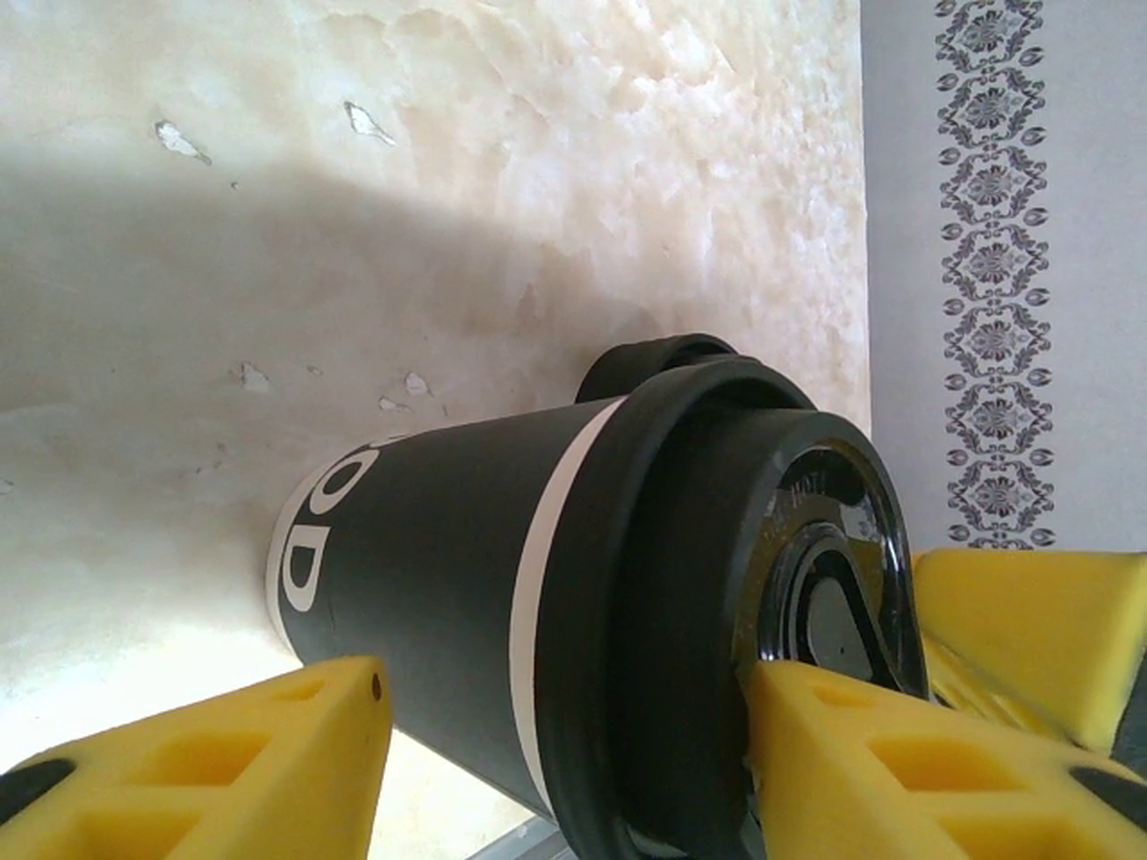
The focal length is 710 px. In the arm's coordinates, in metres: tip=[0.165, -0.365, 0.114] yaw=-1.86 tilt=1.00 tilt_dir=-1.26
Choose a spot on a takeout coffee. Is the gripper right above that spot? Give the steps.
Takeout coffee: pixel (450, 558)
Going straight down, the gripper lands at: (567, 693)
Gap right in the picture ≈ 0.001 m
Gap up in the picture ≈ 0.016 m
Picture right, in the arm's axes = (cos(yaw), sin(yaw)) = (cos(-1.86), sin(-1.86)) = (-0.285, -0.958)
Picture up, in the arm's axes = (-sin(yaw), cos(yaw)) = (0.958, -0.285)
Move = gap right × picture right + gap up × picture up = 0.001 × (-0.285, -0.958) + 0.016 × (0.958, -0.285) = (0.015, -0.006) m
Target = tip + move = (0.165, -0.365) + (0.015, -0.006) = (0.180, -0.371) m
Distance to move = √(0.015² + (-0.006)²) = 0.016 m
Lined up (within 0.02 m)? 0.016 < 0.02, so yes
